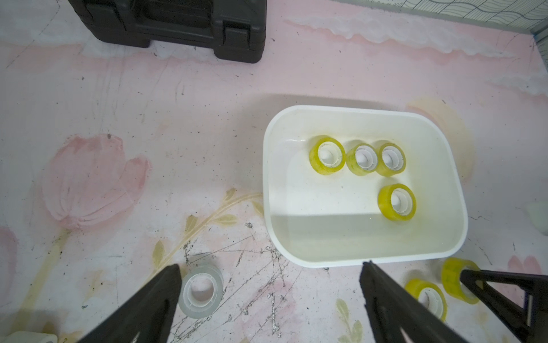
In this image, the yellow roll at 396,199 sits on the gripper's right.
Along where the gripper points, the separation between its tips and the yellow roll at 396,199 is 17.3 centimetres.
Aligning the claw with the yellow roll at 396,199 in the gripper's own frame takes 18.8 centimetres to the right and 8.2 centimetres down.
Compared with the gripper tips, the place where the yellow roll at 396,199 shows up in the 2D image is higher.
